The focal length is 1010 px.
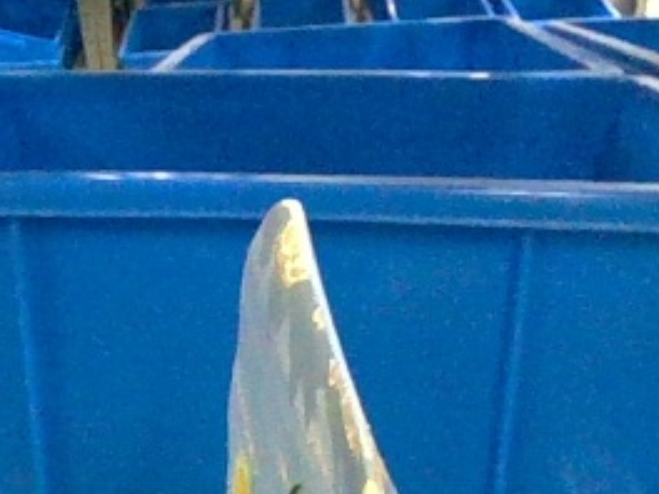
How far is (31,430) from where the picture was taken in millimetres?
408

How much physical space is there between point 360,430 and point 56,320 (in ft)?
1.057

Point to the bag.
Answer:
[285,375]

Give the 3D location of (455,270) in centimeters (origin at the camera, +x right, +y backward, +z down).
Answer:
(4.6, -37.5, 0.9)

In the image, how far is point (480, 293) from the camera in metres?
0.378

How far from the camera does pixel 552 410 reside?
393 mm

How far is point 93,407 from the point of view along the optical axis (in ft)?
1.323

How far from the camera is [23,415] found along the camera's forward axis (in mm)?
407

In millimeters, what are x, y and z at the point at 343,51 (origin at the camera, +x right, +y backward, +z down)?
(12, -1060, -200)

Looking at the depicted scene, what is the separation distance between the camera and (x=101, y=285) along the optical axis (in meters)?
0.391

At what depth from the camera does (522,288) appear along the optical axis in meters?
0.375

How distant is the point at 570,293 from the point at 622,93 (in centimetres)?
35.3

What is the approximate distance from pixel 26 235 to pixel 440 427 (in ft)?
0.584

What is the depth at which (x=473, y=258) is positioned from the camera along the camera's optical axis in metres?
0.374
